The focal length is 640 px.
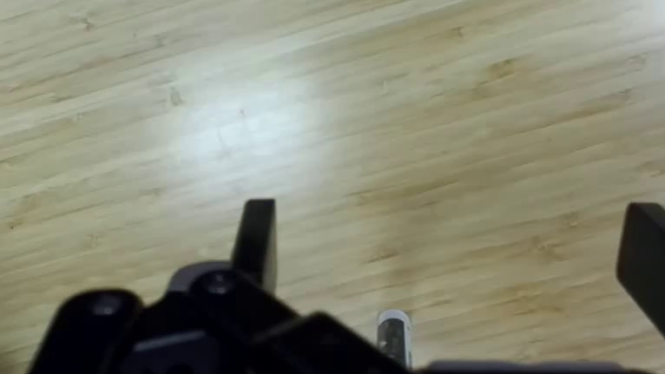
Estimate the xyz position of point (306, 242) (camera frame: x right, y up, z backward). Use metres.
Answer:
(-0.014, -0.030, -0.348)

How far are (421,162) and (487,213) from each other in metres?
0.043

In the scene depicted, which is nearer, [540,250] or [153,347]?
[153,347]

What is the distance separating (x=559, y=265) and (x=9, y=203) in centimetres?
30.4

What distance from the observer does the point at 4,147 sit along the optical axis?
0.359 meters

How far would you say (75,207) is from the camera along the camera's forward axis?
1.180 feet

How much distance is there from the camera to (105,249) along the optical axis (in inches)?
14.23

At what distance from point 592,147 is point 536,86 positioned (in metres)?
0.042

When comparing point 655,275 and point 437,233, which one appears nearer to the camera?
point 655,275

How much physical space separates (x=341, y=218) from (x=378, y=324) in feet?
0.200

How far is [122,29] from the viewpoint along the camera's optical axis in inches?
13.54

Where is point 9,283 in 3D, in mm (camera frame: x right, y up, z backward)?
(-186, -55, -370)

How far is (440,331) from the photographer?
13.64 inches

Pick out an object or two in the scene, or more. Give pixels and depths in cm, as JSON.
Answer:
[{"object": "marker", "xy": [394, 336], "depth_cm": 31.0}]

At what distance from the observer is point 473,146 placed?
330 millimetres

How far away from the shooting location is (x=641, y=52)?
31.6 centimetres

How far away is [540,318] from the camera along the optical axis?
33.9 centimetres

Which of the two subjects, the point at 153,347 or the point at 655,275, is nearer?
the point at 153,347
